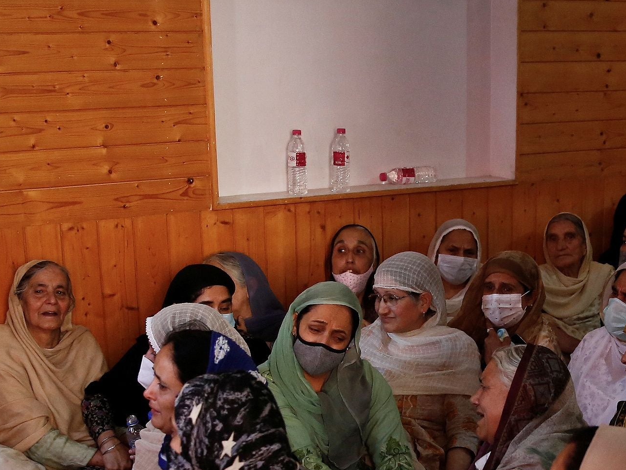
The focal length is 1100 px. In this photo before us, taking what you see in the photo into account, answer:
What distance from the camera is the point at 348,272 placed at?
510cm

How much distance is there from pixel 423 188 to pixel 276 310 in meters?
1.13

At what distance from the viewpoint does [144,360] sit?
334 centimetres

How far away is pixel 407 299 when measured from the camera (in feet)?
13.5

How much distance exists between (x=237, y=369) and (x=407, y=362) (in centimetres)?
126

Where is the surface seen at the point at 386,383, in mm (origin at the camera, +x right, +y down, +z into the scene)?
(247, 498, 3670)

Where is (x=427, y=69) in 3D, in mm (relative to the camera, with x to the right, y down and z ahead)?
(598, -844, 5770)

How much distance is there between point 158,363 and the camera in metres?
2.88

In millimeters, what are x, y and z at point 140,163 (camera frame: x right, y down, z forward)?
(-711, -290, 4786)

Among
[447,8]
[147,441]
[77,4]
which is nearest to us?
[147,441]

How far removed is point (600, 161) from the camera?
609 centimetres

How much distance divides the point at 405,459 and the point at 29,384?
5.41ft

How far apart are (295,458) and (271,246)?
283 cm

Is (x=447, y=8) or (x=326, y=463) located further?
(x=447, y=8)

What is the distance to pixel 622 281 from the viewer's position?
4.25 meters

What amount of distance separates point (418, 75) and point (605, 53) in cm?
110

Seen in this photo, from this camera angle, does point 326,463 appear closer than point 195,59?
Yes

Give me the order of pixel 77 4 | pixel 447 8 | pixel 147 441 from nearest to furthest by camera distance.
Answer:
pixel 147 441 → pixel 77 4 → pixel 447 8

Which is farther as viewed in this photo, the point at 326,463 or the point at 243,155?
the point at 243,155

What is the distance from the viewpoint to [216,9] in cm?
519

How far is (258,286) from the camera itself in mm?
4857

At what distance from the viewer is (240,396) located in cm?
230

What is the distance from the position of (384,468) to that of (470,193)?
8.15 feet
